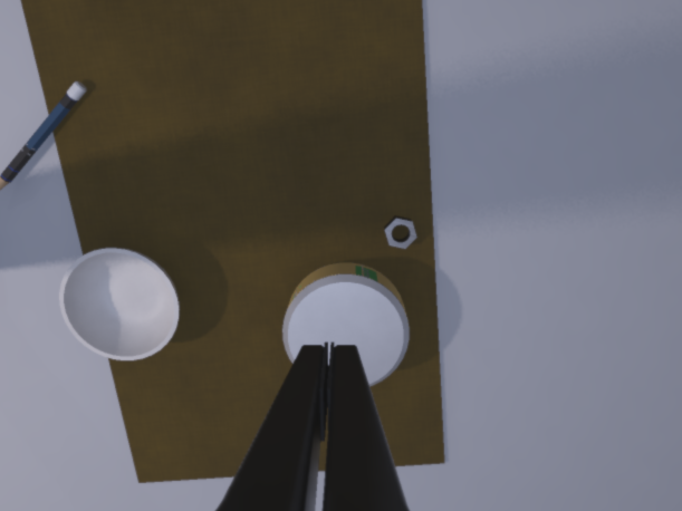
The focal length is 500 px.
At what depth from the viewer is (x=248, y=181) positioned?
33.8cm

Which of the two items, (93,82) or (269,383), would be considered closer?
(93,82)

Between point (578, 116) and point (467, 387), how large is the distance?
20.8 centimetres

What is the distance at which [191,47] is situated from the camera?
0.316 m

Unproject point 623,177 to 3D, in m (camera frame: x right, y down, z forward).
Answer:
(0.190, -0.052, 0.335)

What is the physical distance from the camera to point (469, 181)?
1.109 feet

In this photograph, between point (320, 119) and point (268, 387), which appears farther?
point (268, 387)

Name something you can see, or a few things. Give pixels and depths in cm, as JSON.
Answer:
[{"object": "can", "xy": [349, 316], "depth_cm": 32.6}, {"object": "nut", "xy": [400, 241], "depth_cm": 34.1}, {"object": "pencil", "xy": [40, 135], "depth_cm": 32.5}, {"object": "bowl", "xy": [119, 304], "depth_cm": 36.1}]

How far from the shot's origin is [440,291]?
36.0 cm

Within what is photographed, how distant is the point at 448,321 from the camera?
367 mm

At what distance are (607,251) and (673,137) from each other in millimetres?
84

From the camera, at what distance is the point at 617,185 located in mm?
337

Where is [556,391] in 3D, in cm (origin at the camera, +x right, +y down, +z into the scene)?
(16.4, 10.3, 38.0)

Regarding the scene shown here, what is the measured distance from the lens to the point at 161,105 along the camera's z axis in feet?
1.069

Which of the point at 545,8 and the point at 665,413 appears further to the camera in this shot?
the point at 665,413

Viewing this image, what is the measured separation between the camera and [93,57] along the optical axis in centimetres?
31.9

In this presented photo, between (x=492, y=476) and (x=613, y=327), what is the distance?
15.2 cm

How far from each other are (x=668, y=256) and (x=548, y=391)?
12.8cm
